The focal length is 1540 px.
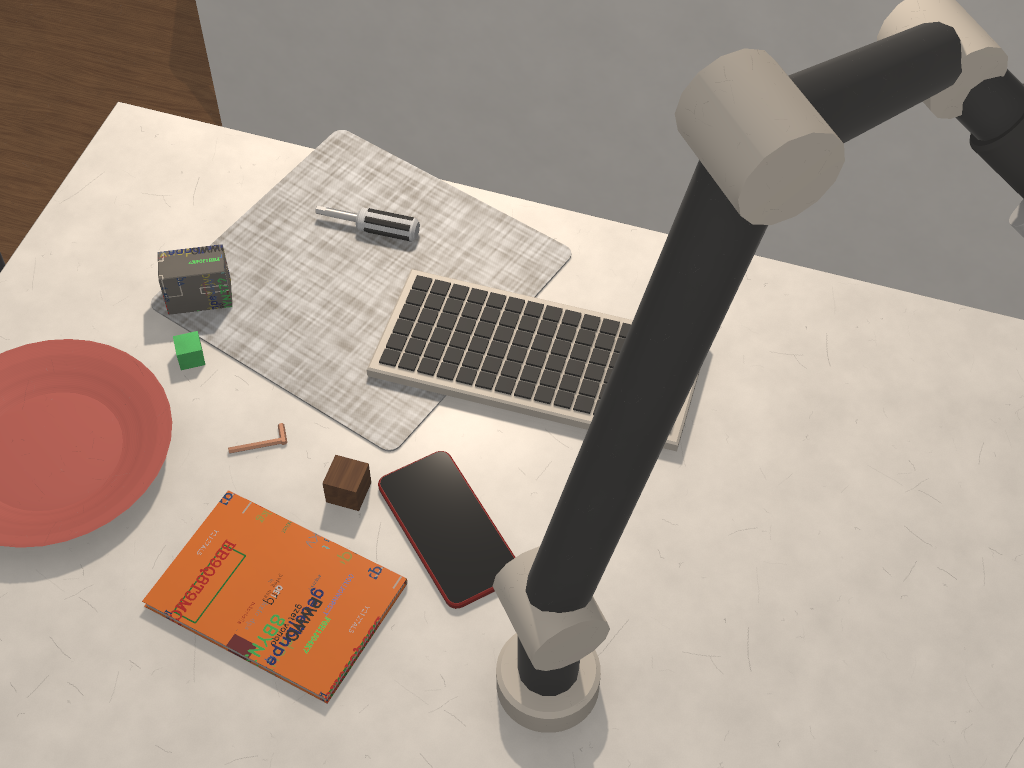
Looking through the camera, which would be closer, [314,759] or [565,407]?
[314,759]

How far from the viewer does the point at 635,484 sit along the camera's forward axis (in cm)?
101.9

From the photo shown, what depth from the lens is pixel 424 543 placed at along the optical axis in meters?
1.347

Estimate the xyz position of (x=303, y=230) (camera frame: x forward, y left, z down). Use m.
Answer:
(1.571, 0.213, -0.157)

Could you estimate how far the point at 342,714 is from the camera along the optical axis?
1261 millimetres

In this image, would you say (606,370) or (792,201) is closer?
(792,201)

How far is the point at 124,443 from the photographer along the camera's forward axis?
4.640 ft

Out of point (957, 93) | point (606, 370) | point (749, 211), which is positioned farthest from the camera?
point (606, 370)

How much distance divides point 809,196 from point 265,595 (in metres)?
0.672

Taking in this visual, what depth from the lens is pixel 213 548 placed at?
1.342 metres

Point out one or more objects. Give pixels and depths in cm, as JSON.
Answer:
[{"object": "phone", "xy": [447, 527], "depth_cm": 135.6}, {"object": "hex key", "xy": [263, 443], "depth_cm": 141.3}]

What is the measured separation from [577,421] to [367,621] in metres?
0.273

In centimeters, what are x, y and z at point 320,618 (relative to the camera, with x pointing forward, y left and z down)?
(130.2, 16.2, 19.9)

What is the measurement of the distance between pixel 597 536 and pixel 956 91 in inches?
16.16

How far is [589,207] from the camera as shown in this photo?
1.894 m

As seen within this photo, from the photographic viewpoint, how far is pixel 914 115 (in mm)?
1620

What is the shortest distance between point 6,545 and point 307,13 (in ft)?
2.491

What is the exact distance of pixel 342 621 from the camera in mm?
1300
